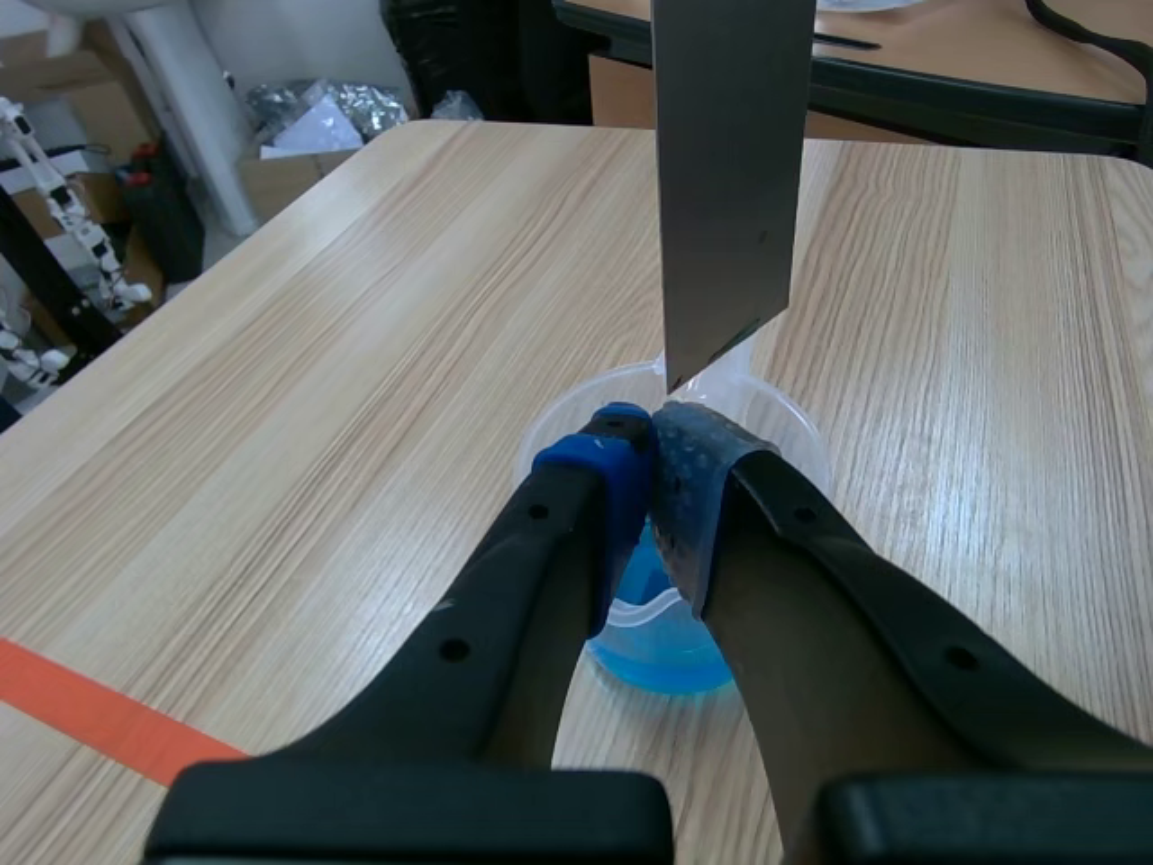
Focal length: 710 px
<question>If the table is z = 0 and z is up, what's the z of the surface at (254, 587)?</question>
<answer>~0.0 centimeters</answer>
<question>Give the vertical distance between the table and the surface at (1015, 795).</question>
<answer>~19.4 centimeters</answer>
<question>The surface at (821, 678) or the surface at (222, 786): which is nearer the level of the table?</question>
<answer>the surface at (821, 678)</answer>
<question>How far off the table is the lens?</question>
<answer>~24.5 centimeters</answer>
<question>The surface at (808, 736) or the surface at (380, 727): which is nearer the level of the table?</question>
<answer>the surface at (808, 736)</answer>
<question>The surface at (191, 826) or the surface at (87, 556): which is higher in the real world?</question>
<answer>the surface at (191, 826)</answer>
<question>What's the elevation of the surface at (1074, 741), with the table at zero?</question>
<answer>~18.3 centimeters</answer>
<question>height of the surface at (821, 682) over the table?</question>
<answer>~16.5 centimeters</answer>
